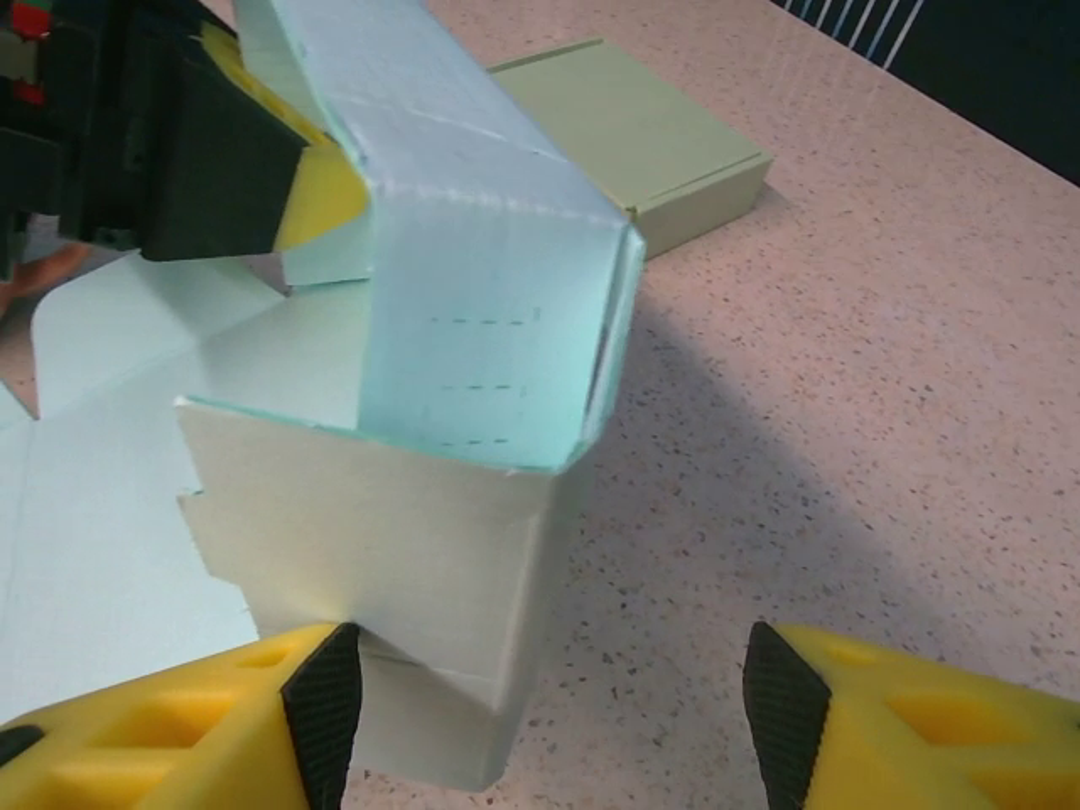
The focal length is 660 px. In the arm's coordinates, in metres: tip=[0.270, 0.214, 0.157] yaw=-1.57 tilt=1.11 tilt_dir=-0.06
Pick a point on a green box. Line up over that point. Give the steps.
Green box: at (669, 164)
Where the gripper would land: (552, 657)
Error right in the image ~ 0.079 m
Error up in the image ~ 0.290 m
Image right, in the arm's axes = (cos(yaw), sin(yaw)) = (cos(-1.57), sin(-1.57)) = (0.001, -1.000)
Image up, in the arm's axes = (-sin(yaw), cos(yaw)) = (1.000, 0.001)
Move = error right * image right + error up * image up = 0.079 * (0.001, -1.000) + 0.290 * (1.000, 0.001) = (0.290, -0.079) m
New position = tip + move = (0.270, 0.214) + (0.290, -0.079) = (0.560, 0.135) m
Length of the move = sqrt(0.290**2 + (-0.079)**2) = 0.301 m
Lined up to begin with (within 0.02 m)? 0.301 >= 0.02, so no
